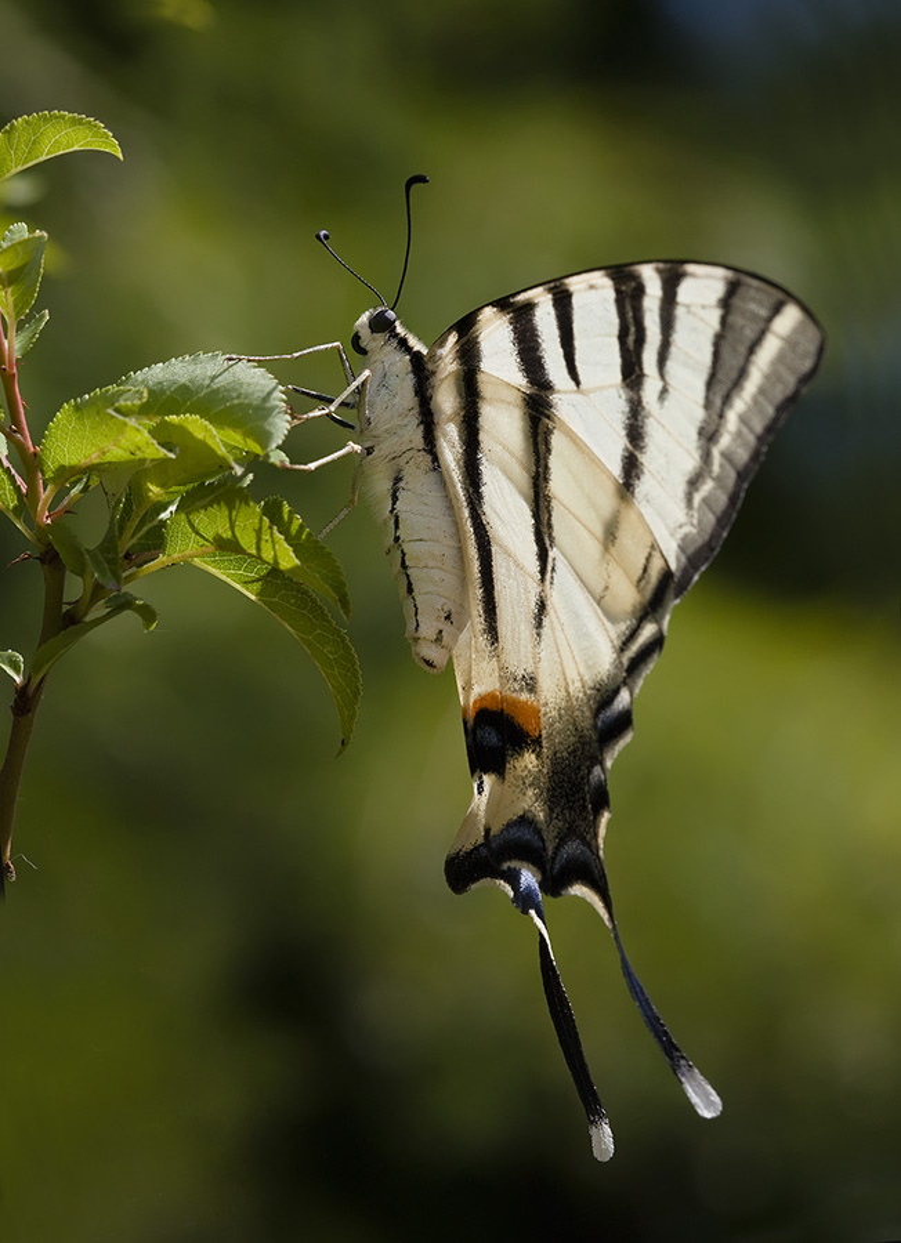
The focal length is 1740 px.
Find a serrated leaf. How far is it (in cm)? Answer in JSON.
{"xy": [299, 624], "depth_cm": 12.3}
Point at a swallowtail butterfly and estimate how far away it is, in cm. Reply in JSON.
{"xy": [563, 544], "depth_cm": 16.2}
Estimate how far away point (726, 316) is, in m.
0.155
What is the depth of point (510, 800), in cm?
16.1
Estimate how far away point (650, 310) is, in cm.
15.1
